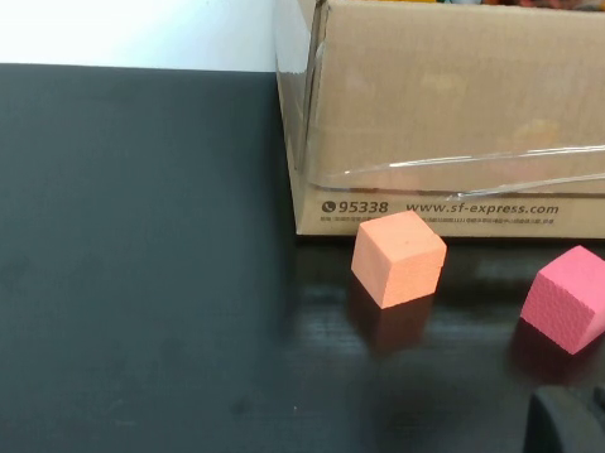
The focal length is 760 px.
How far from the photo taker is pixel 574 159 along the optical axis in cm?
43.0

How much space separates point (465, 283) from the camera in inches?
17.40

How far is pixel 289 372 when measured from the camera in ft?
1.238

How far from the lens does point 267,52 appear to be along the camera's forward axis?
60.5 centimetres

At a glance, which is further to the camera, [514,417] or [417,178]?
[417,178]

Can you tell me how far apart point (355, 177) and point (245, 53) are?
0.723 ft

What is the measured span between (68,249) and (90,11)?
22.0cm

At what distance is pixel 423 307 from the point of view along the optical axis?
0.423 m

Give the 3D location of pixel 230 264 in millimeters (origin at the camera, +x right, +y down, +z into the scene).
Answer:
(-41, 22, 437)

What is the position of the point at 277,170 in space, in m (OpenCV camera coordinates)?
(-0.017, -0.037, 0.513)

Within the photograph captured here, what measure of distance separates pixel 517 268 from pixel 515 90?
4.49 inches

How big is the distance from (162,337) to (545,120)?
9.08 inches

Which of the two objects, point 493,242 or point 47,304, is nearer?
point 47,304

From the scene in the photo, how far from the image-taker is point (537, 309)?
41.4 centimetres

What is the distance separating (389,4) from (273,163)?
0.589 feet

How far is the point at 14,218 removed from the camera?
451mm

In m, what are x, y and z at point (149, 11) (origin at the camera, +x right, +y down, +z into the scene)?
(-0.114, -0.160, 0.574)

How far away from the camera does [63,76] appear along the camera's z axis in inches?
23.06

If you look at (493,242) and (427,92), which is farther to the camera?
(493,242)

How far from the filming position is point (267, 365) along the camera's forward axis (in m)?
0.380

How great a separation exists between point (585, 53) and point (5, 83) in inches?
15.94
